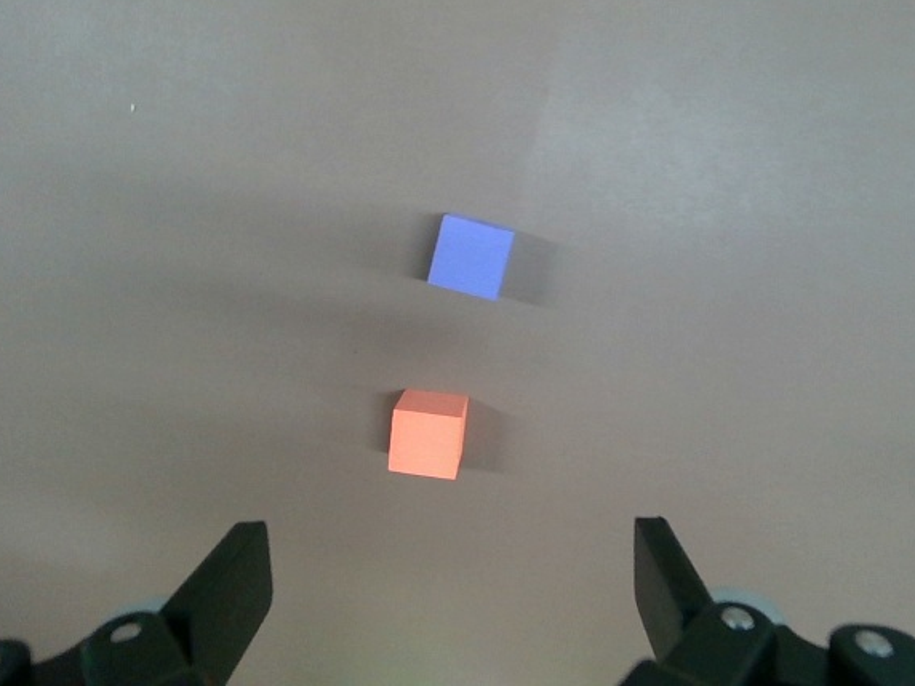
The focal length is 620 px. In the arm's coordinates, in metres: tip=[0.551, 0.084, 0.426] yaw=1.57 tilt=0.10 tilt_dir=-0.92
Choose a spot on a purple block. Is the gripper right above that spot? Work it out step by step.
Purple block: pixel (471, 255)
Going straight down, the gripper lands at: (512, 288)
Gap right in the picture ≈ -0.033 m
Gap up in the picture ≈ 0.038 m
Picture right, in the arm's axes = (cos(yaw), sin(yaw)) = (cos(1.57), sin(1.57)) = (0.001, 1.000)
Picture up, in the arm's axes = (-sin(yaw), cos(yaw)) = (-1.000, 0.001)
Move = gap right × picture right + gap up × picture up = -0.033 × (0.001, 1.000) + 0.038 × (-1.000, 0.001) = (-0.038, -0.033) m
Goal = tip + move = (0.551, 0.084) + (-0.038, -0.033) = (0.513, 0.051) m
Length of the move = √((-0.038)² + (-0.033)²) = 0.050 m
Lined up (within 0.02 m)? 0.050 ≥ 0.02, so no
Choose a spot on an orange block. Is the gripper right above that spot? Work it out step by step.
Orange block: pixel (427, 434)
Going straight down, the gripper lands at: (512, 288)
Gap right in the picture ≈ -0.075 m
Gap up in the picture ≈ -0.123 m
Picture right, in the arm's axes = (cos(yaw), sin(yaw)) = (cos(1.57), sin(1.57)) = (0.001, 1.000)
Picture up, in the arm's axes = (-sin(yaw), cos(yaw)) = (-1.000, 0.001)
Move = gap right × picture right + gap up × picture up = -0.075 × (0.001, 1.000) + (-0.123) × (-1.000, 0.001) = (0.123, -0.075) m
Goal = tip + move = (0.551, 0.084) + (0.123, -0.075) = (0.674, 0.009) m
Length of the move = √(0.123² + (-0.075)²) = 0.144 m
Lined up (within 0.02 m)? 0.144 ≥ 0.02, so no
